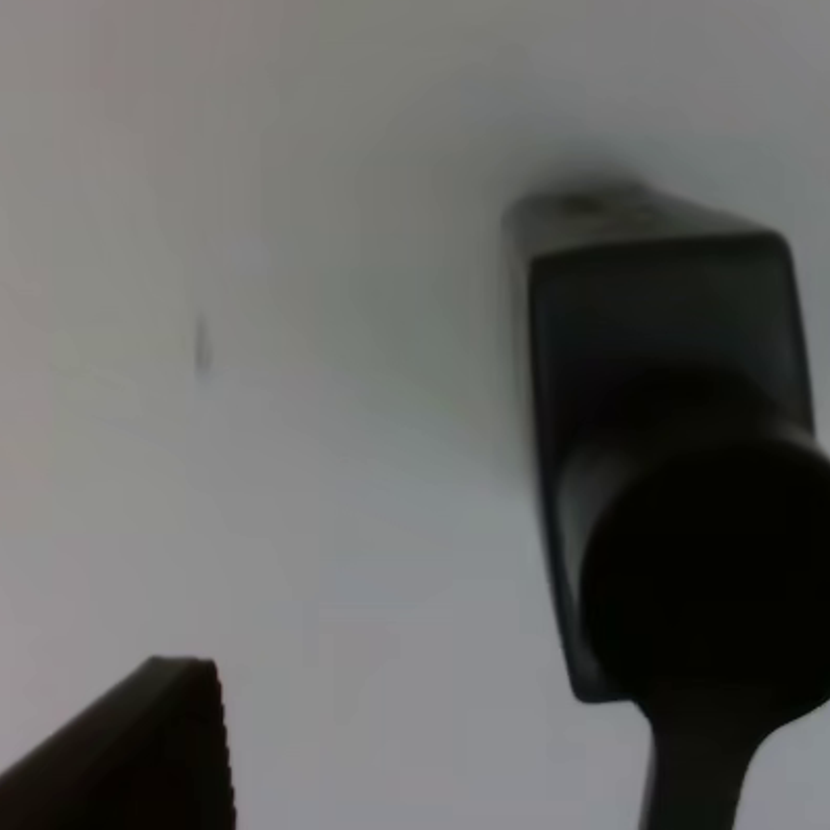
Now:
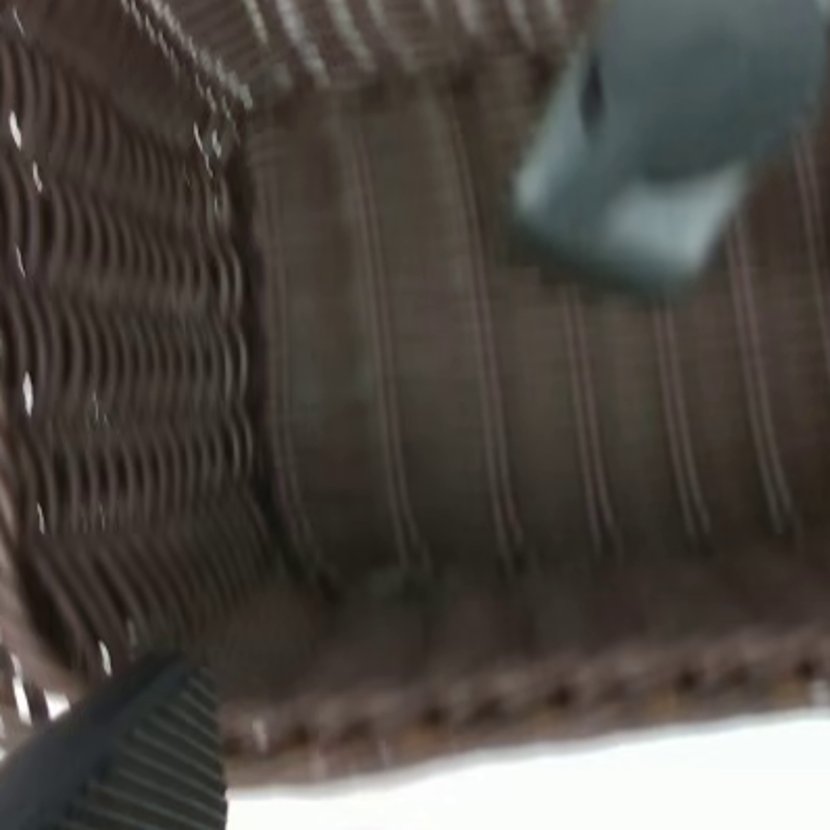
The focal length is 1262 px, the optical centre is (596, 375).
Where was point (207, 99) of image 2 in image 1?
out of view
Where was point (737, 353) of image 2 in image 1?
out of view
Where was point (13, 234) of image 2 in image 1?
out of view
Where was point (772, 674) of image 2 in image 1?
out of view
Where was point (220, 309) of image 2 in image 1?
out of view
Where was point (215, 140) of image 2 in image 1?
out of view
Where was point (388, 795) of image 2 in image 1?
out of view
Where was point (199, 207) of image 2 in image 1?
out of view
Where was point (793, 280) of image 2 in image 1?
out of view
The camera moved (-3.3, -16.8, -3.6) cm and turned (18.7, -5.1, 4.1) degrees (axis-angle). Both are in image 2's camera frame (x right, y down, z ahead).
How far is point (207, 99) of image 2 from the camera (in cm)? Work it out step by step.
In image 1: out of view, so can't triangulate
Depth by eye ≈ 29.3 cm
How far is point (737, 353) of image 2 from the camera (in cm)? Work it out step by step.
In image 1: out of view, so can't triangulate
Depth by eye ≈ 30.3 cm
